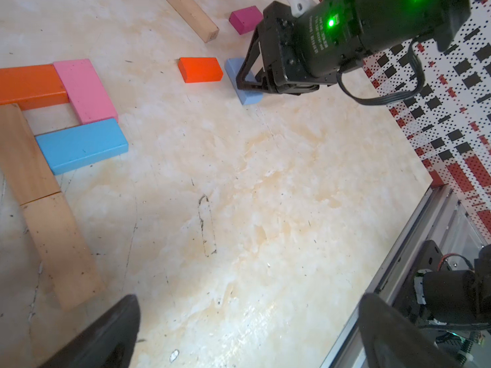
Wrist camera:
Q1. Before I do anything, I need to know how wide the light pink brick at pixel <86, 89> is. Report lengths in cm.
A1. Probably around 3.0 cm.

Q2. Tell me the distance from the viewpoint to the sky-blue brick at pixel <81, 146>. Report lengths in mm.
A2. It's about 185 mm away.

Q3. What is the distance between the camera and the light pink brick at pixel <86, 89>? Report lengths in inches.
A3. Approximately 7.9 in.

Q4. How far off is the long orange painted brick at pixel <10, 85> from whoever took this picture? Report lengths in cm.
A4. Estimated at 17.6 cm.

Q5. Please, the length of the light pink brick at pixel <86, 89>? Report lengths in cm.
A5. That's around 6.0 cm.

